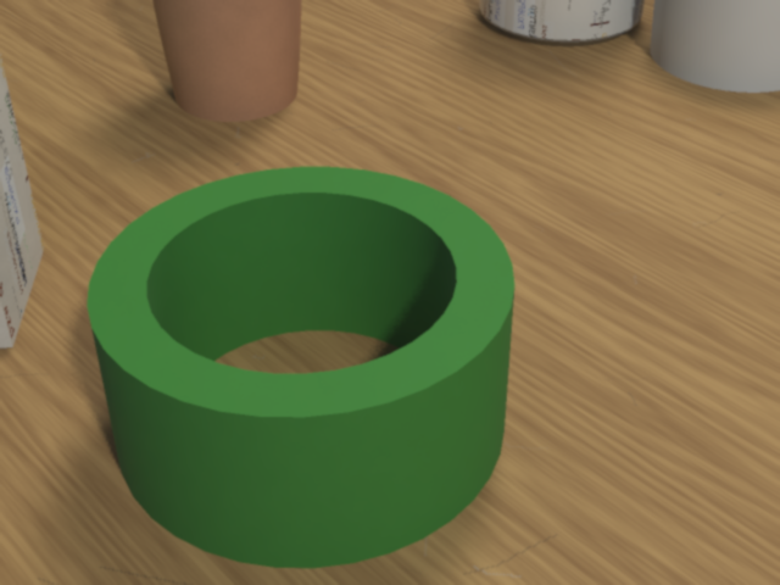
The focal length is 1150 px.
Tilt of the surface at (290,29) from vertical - 5°
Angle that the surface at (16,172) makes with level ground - 90°
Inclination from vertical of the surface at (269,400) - 90°
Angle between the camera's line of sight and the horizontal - 36°
